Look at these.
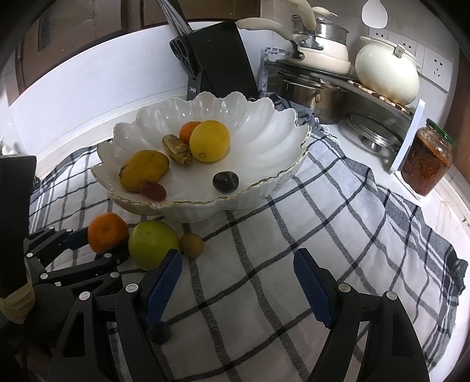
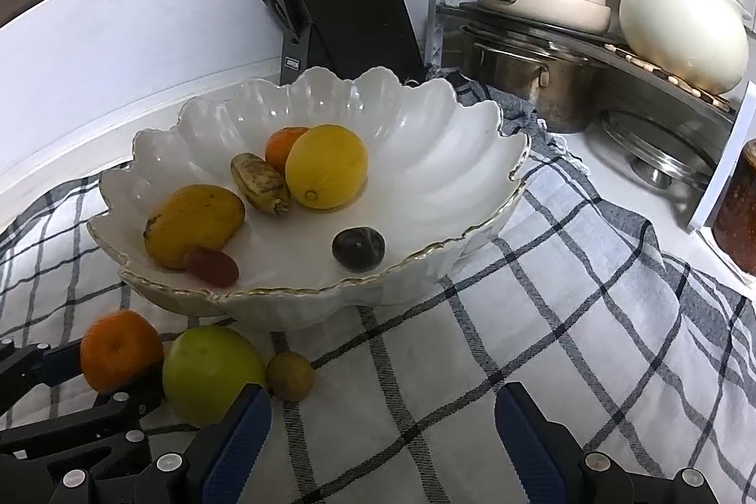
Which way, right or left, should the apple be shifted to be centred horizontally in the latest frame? right
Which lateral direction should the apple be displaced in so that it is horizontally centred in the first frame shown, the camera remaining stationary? right
